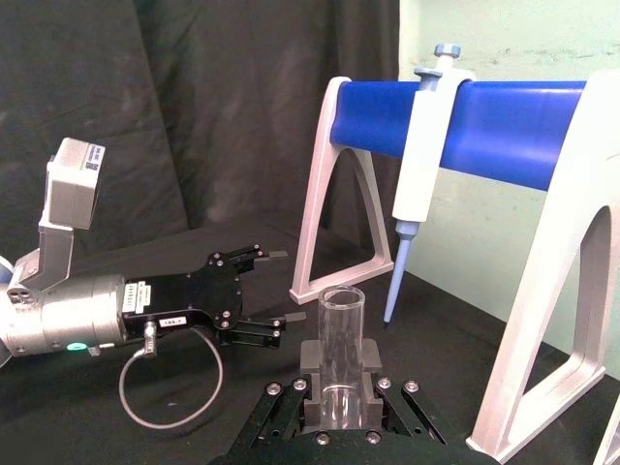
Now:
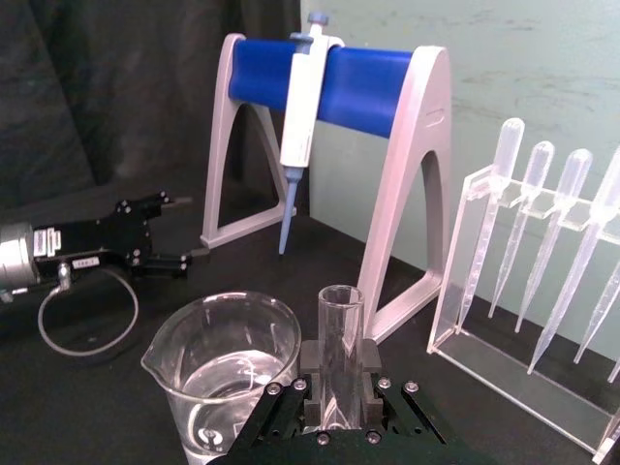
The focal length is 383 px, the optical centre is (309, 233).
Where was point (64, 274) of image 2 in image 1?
[150, 334]
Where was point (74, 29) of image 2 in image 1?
[182, 83]
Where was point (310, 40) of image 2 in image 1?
[438, 74]
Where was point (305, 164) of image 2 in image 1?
[424, 218]
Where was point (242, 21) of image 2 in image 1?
[338, 70]
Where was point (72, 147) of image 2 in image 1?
[170, 193]
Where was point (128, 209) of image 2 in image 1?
[220, 263]
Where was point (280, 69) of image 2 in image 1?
[391, 110]
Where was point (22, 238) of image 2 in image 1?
[113, 292]
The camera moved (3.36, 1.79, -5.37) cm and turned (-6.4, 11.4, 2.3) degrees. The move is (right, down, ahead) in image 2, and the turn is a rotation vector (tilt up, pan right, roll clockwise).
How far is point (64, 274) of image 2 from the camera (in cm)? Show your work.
Same point in image 1: (150, 334)
Lens distortion: small
With the camera's turn undone = (150, 334) rotated by (6.4, -11.4, -2.3) degrees = (61, 306)
Disparity in y = 306 - 274 = 32 px
Pixels from centre = 306 - 233 = 73 px
Depth = (focal length * move down - pixels from centre * move ahead) / disparity = (383 * 1.79 - 73 * (-5.37)) / 32 = (685.57 - (-392.01)) / 32 = 1077.58 / 32 = 33.7 cm
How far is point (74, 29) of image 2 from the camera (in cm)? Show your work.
Same point in image 1: (182, 83)
Lens distortion: small
With the camera's turn undone = (182, 83) rotated by (6.4, -11.4, -2.3) degrees = (72, 21)
Disparity in y = 21 - 29 = -8 px, too small to triangulate
Estimated depth: about 63.0 cm
